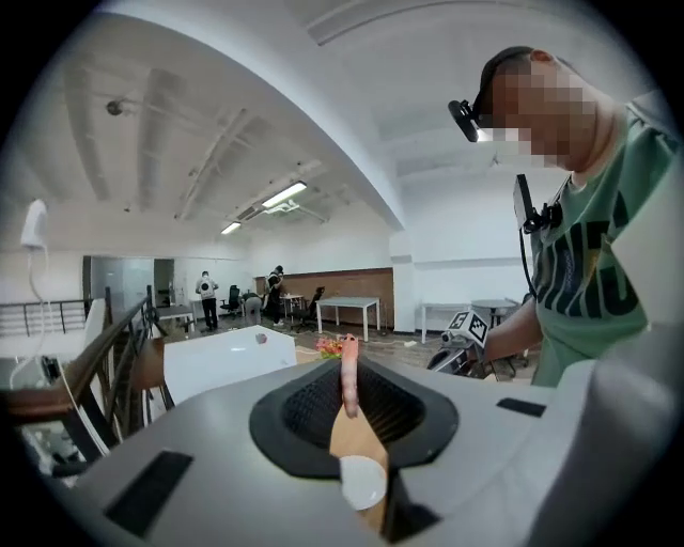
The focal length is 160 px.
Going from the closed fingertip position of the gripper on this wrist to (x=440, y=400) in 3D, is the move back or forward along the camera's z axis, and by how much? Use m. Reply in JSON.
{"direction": "back", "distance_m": 0.056}

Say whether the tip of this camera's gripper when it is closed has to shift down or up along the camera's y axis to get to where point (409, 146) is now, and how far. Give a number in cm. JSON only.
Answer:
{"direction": "up", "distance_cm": 215.9}

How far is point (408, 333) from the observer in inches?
118.63

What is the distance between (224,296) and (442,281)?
639.8 centimetres

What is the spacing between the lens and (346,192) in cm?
336.7

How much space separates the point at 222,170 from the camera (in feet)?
7.944

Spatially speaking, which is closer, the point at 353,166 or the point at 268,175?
the point at 353,166

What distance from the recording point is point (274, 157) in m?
2.366

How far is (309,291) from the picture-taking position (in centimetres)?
457.4

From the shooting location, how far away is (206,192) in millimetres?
2988

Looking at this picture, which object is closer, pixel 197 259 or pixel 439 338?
pixel 439 338

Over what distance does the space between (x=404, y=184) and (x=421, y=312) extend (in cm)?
260.7

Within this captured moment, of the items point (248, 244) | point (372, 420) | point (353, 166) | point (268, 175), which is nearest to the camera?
point (372, 420)

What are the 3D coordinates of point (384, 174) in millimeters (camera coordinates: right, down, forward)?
(540, -1381, 1931)

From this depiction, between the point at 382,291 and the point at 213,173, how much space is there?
4426 mm

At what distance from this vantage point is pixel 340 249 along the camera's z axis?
389.8 cm

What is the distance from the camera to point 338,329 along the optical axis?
3632 millimetres

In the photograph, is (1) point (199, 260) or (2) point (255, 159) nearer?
(2) point (255, 159)

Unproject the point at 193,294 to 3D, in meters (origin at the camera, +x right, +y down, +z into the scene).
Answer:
(-4.807, 0.560, 4.056)

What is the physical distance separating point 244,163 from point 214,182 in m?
1.023

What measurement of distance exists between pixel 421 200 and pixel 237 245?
607.3 centimetres

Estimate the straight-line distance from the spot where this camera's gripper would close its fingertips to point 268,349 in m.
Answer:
0.530

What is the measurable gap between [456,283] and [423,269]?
679mm

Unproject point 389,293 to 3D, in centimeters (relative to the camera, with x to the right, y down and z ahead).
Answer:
(99.5, 36.1, 345.3)

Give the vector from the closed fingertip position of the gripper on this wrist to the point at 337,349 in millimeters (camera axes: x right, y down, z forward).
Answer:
(-41, 290, 609)

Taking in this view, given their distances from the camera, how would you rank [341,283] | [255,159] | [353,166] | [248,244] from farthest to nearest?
[248,244] → [341,283] → [255,159] → [353,166]

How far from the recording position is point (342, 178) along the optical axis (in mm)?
1336
